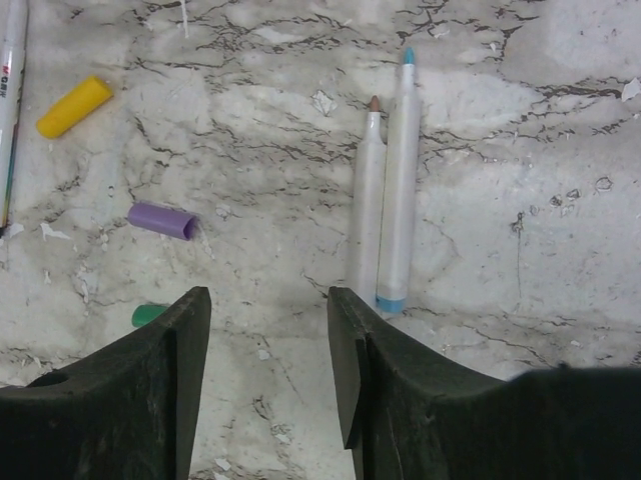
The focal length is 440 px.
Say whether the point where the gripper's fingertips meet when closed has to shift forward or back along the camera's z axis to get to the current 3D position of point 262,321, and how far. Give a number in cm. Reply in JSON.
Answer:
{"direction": "forward", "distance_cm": 6.4}

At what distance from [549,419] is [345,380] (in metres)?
0.09

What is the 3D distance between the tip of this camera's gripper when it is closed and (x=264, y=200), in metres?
0.07

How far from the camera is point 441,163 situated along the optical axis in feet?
0.63

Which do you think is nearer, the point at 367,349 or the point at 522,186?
the point at 367,349

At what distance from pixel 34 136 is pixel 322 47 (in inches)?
6.07

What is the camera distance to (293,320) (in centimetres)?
21.0

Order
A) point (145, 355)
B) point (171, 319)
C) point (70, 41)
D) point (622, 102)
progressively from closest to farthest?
1. point (145, 355)
2. point (171, 319)
3. point (622, 102)
4. point (70, 41)

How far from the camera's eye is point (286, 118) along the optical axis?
7.76 inches

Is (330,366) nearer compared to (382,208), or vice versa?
(382,208)

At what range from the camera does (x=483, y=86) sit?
18.5cm

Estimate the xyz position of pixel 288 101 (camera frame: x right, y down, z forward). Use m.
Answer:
(-0.015, -0.063, 0.196)

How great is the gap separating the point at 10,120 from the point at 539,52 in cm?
24.8

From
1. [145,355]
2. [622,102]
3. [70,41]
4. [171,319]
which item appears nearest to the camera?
[145,355]

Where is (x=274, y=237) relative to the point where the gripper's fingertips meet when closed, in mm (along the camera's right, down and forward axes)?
(-4, -21, 57)

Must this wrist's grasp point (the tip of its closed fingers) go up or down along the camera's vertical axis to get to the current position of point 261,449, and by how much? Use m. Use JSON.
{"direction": "down", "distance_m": 0.089}

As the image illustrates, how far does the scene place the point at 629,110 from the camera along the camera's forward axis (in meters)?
0.18

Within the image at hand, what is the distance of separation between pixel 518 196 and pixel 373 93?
7.6 centimetres

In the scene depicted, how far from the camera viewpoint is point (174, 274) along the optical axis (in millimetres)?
214

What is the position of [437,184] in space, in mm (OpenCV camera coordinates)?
(50, -24, 193)

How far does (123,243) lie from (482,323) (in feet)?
0.58

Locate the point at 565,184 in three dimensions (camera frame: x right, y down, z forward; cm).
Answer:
(10.1, -2.3, 18.7)

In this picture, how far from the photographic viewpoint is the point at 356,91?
0.19 meters

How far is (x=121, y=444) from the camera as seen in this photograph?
2.58 inches

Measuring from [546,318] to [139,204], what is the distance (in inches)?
7.61

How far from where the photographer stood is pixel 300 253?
20.5cm

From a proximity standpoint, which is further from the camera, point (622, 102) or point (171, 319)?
point (622, 102)
